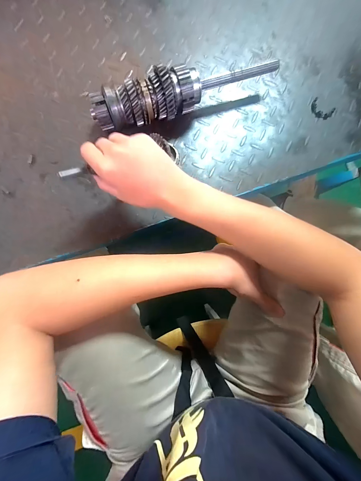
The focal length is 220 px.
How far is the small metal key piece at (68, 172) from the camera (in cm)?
26.9
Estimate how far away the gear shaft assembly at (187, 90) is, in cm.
37.1
